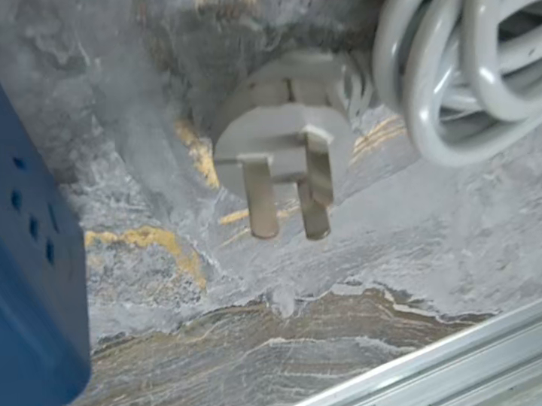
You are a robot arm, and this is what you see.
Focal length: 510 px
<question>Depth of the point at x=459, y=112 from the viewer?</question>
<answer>13.3 cm</answer>
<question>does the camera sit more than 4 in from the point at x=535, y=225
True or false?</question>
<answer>true</answer>
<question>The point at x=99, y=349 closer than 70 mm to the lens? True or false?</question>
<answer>false</answer>
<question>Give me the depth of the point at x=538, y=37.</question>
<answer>12.3 cm</answer>
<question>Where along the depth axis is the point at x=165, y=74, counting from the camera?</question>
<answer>13.4 cm</answer>
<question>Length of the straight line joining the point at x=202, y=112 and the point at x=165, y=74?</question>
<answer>1.4 cm</answer>
